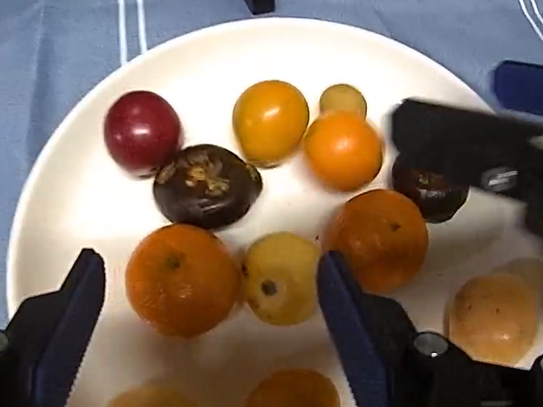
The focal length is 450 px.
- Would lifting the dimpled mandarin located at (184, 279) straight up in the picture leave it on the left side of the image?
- yes
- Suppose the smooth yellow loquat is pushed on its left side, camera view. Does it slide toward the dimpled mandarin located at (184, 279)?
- no
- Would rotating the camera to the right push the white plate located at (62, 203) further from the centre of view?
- yes
